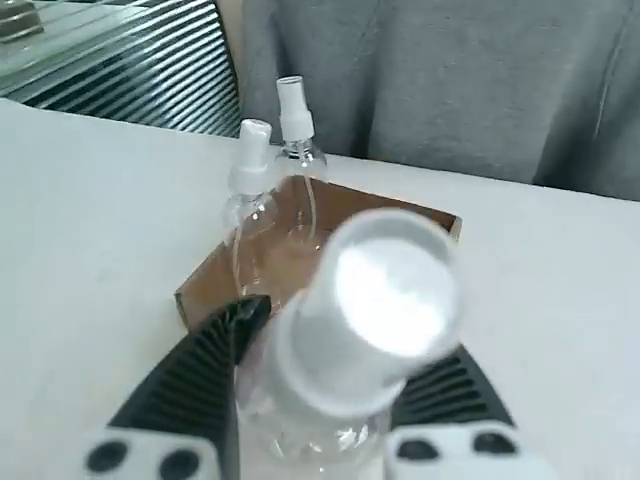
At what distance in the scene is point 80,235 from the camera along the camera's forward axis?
1.515 ft

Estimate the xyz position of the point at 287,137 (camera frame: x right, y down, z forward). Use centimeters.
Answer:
(-3.2, -8.0, 35.3)

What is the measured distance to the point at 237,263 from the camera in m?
0.371

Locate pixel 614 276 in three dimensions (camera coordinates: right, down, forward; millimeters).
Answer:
(256, 33, 405)

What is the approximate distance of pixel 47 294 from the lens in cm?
39.7

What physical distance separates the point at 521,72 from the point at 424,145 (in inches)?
5.14

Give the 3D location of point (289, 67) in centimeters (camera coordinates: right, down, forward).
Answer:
(-5.0, -22.4, 58.6)

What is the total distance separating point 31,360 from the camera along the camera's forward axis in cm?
33.6

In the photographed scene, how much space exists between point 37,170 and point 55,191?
61mm

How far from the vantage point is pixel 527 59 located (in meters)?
0.450

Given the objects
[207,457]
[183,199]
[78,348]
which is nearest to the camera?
[207,457]

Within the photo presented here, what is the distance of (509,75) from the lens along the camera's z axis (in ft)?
1.526

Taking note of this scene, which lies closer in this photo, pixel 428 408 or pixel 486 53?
pixel 428 408

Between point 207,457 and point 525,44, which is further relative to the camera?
point 525,44

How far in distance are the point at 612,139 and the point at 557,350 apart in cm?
27.4

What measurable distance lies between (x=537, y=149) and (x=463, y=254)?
16.9cm

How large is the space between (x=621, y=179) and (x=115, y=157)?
1.982ft

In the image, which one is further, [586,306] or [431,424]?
[586,306]

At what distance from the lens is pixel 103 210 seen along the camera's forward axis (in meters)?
0.497

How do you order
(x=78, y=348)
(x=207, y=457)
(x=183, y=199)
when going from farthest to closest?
(x=183, y=199) → (x=78, y=348) → (x=207, y=457)

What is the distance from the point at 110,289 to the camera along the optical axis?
0.401 metres

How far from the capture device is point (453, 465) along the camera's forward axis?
7.1 cm

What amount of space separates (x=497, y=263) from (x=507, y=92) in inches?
7.44
